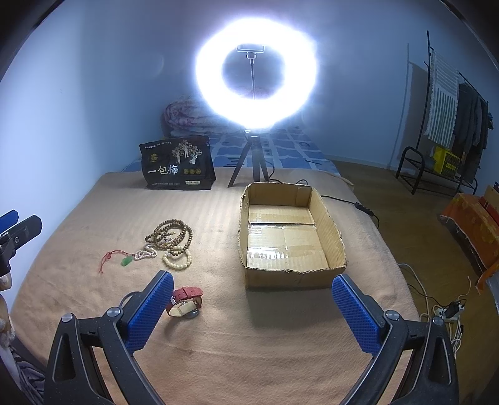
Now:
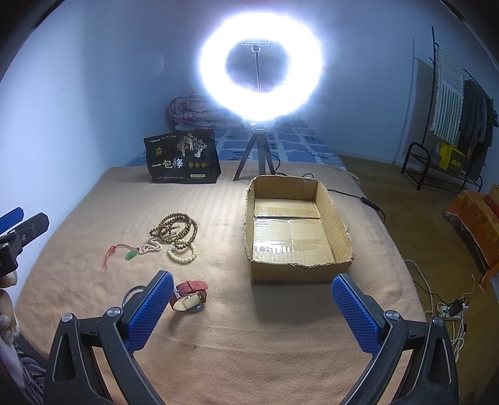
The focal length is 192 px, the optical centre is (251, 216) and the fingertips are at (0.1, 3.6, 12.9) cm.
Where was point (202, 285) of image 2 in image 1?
[197, 291]
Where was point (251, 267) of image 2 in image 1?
[245, 273]
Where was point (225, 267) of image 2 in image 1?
[220, 273]
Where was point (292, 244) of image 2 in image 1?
[286, 250]
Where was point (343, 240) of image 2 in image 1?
[337, 246]
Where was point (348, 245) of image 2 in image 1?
[342, 251]
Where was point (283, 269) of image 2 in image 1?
[277, 275]
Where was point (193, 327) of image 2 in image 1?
[189, 332]
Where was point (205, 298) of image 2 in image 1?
[200, 304]
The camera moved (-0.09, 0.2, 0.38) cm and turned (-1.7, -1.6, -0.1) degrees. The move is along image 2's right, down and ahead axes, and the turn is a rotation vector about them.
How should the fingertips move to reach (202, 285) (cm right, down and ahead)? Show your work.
Same point in image 1: (197, 291)
Lens distortion: small
Without the rotation = (197, 291) rotated by (1.7, 1.6, 0.1) degrees = (203, 284)
Shift in x = 203 - 202 = 1 px, too small to triangulate
Depth by eye ≈ 25.9 cm
Right of the camera ≈ -7.0 cm
Down from the camera ≈ 10.0 cm
From the fingertips = (right, down, depth) - fingertips = (-7.0, 10.0, 25.9) - (0.1, 3.6, 12.9) = (-7.1, 6.4, 13.0) cm
Would the fingertips close on that exact spot? no
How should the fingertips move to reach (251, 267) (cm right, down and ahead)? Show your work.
Same point in image 1: (245, 273)
Lens distortion: small
Without the rotation = (245, 273) rotated by (1.7, 1.6, 0.1) degrees = (250, 267)
Shift in x = 250 - 251 = -1 px, too small to triangulate
Depth by eye ≈ 26.7 cm
Right of the camera = (x - centre x) · depth / focal length = (251 - 251) · 26.7 / 192 = 0.0 cm
Down from the camera = (y - centre y) · depth / focal length = (267 - 216) · 26.7 / 192 = 7.1 cm
From the fingertips = (right, down, depth) - fingertips = (0.0, 7.1, 26.7) - (0.1, 3.6, 12.9) = (-0.1, 3.5, 13.8) cm
Would the fingertips close on that exact spot? no
